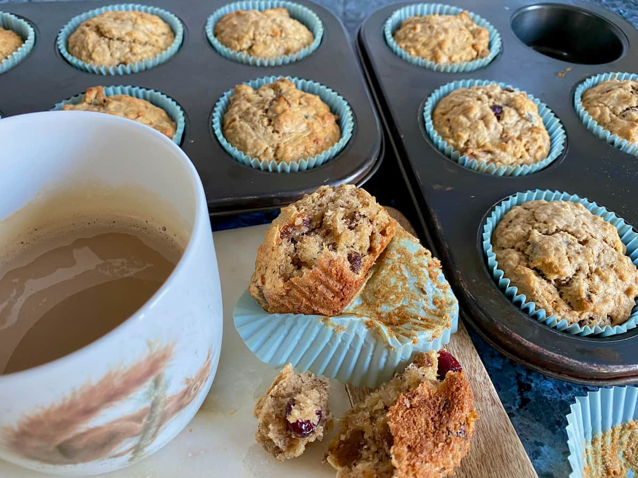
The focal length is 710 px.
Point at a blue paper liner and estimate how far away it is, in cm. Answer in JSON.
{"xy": [353, 331], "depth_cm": 28.2}
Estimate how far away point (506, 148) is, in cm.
39.2
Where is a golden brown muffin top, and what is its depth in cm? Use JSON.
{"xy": [125, 109], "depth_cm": 38.2}
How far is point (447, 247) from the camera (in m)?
0.341
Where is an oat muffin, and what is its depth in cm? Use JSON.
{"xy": [319, 251], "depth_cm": 28.6}
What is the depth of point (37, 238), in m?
0.277
